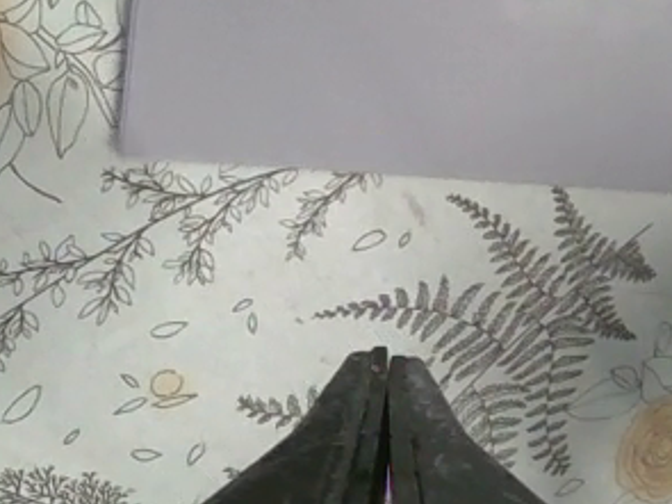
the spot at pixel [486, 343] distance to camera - 260 millimeters
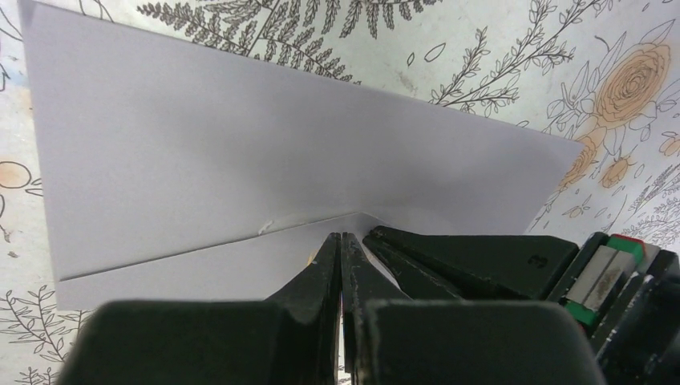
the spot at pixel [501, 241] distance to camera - 115 millimeters
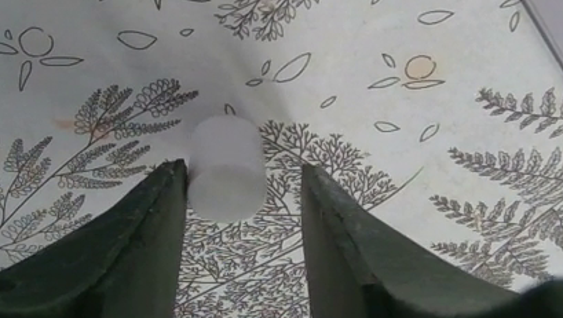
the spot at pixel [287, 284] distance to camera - 199 millimeters
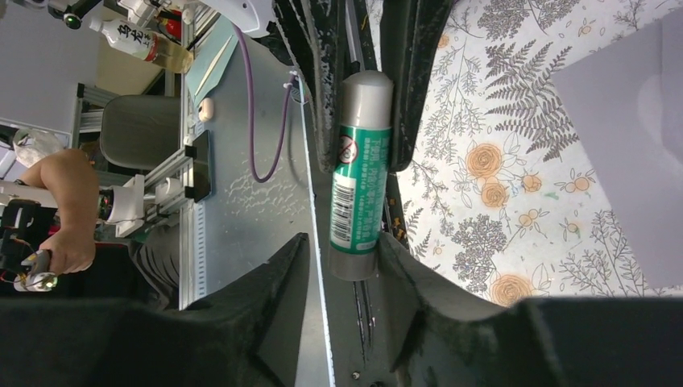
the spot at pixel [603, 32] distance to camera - 336 millimeters
